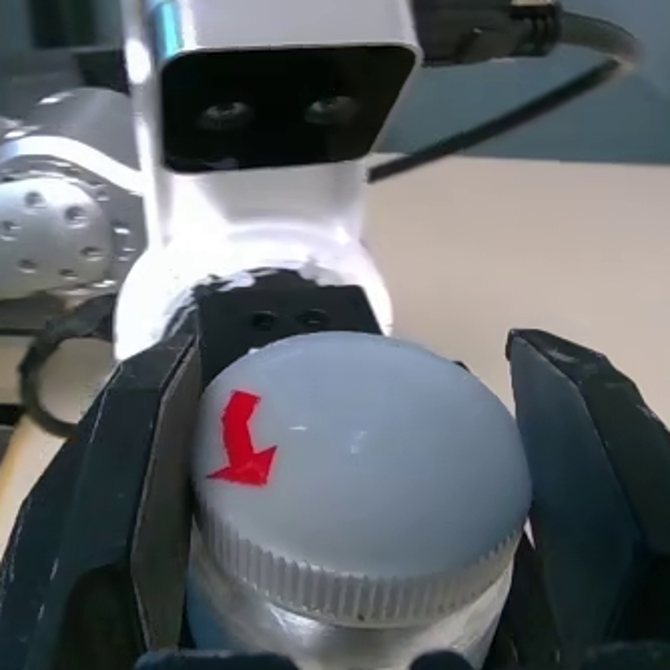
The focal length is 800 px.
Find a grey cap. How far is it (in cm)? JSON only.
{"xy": [364, 480], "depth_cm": 10.6}
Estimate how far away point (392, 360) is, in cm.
12.6
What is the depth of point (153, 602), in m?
0.086
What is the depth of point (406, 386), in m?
0.120
